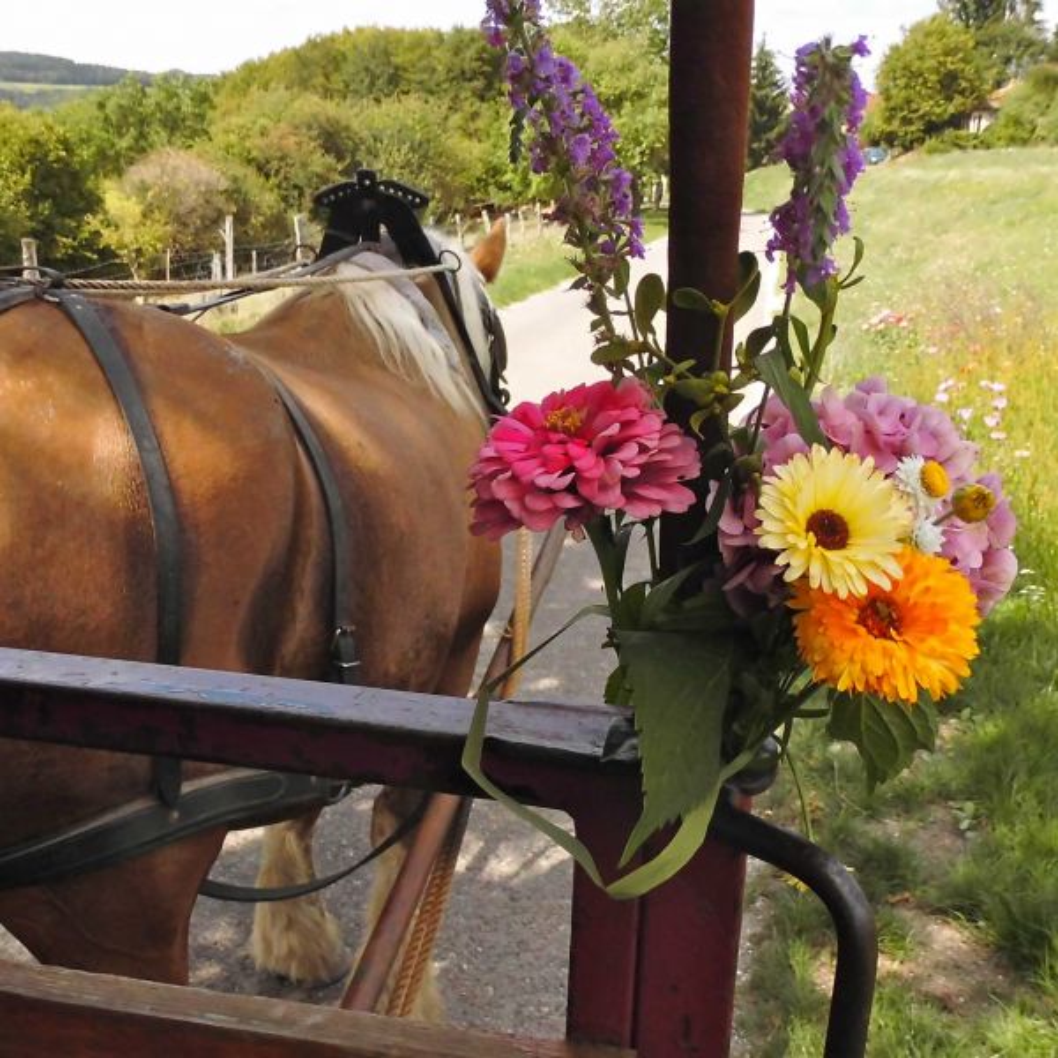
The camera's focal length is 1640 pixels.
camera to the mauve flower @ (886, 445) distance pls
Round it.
around 0.96 m
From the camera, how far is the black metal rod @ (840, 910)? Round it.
around 0.96 m
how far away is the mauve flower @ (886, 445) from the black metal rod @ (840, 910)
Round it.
around 0.27 m
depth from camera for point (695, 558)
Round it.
around 0.99 m
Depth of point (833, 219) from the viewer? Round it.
around 0.95 m
